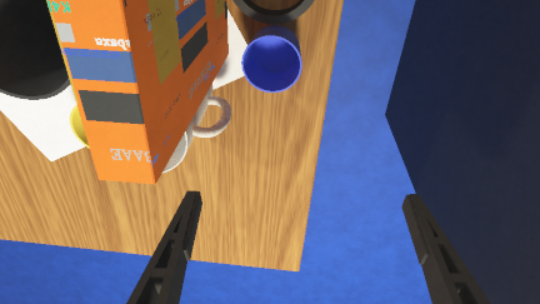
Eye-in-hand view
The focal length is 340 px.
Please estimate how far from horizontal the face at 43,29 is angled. 83 degrees
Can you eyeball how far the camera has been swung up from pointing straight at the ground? 36 degrees
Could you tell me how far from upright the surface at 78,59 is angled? 90 degrees
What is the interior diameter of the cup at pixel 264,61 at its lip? 2.3 inches
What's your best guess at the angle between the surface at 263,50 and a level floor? 0 degrees
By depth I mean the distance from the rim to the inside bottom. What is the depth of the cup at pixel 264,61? 1.7 inches
